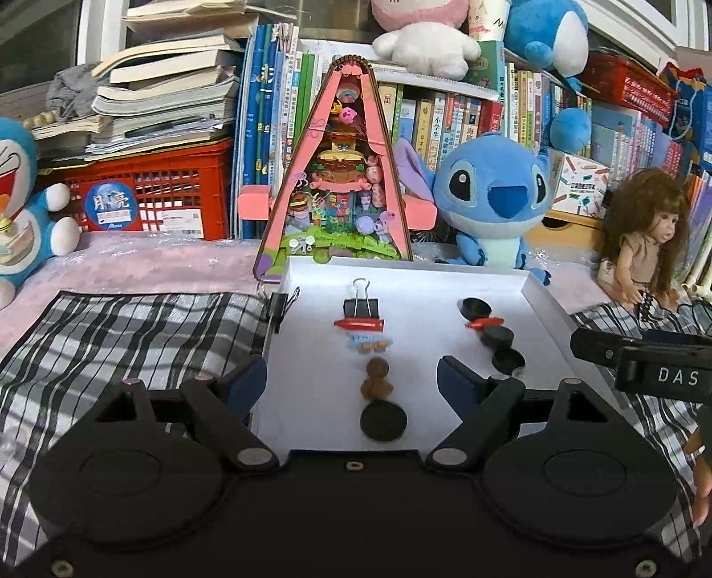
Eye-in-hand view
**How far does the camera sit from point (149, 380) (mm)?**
219 mm.

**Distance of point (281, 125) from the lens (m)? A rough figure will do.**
0.37 m.

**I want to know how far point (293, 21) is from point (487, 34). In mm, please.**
294 mm.

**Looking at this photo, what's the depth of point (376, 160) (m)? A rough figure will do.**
0.31 m.

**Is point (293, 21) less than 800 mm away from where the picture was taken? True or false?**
True.

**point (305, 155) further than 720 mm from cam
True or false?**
False.

